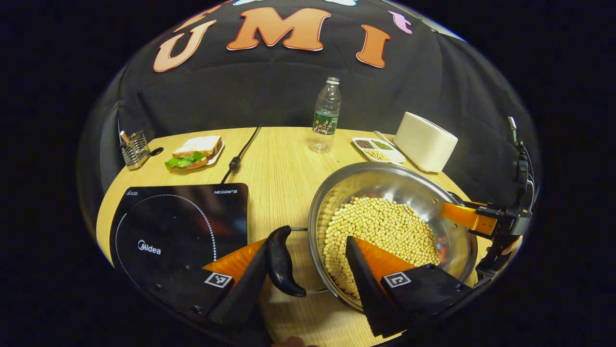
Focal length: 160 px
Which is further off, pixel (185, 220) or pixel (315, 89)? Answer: Pixel (315, 89)
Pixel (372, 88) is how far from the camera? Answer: 50.6 centimetres
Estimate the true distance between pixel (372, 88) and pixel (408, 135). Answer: 27.6 centimetres
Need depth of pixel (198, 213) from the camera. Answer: 15.7 centimetres
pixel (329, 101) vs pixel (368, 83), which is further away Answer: Pixel (368, 83)
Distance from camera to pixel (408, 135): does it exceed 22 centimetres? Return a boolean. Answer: True
